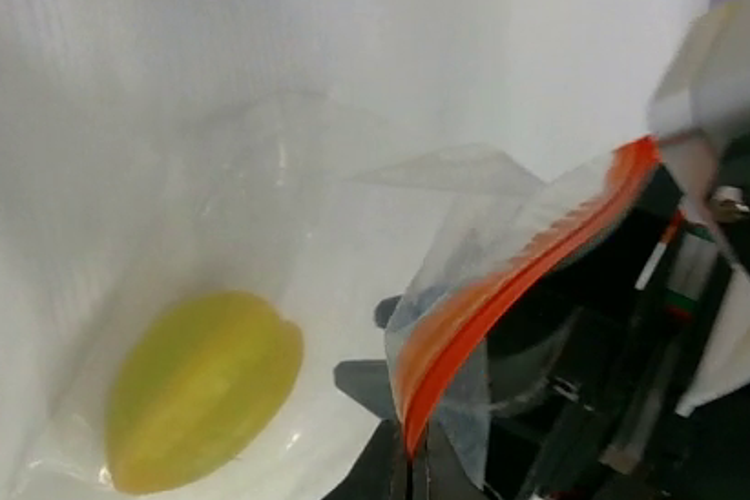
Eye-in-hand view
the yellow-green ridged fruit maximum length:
0.107 meters
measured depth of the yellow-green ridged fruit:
0.318 meters
